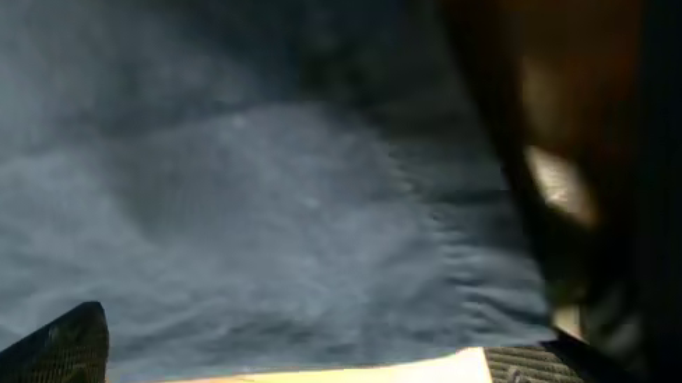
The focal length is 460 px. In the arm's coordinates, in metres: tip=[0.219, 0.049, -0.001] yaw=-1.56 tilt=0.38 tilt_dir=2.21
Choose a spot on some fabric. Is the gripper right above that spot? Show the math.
Fabric: pixel (169, 139)
Where the gripper would land: (309, 297)
Gap right in the picture ≈ -0.033 m
Gap up in the picture ≈ 0.033 m
Picture right, in the arm's axes = (cos(yaw), sin(yaw)) = (cos(-1.56), sin(-1.56)) = (0.011, -1.000)
Picture up, in the arm's axes = (-sin(yaw), cos(yaw)) = (1.000, 0.011)
Move = gap right * picture right + gap up * picture up = -0.033 * (0.011, -1.000) + 0.033 * (1.000, 0.011) = (0.033, 0.033) m
Goal = tip + move = (0.219, 0.049) + (0.033, 0.033) = (0.252, 0.082) m
Length of the move = sqrt(0.033^2 + 0.033^2) = 0.047 m
Lined up (within 0.02 m)? 0.047 >= 0.02, so no
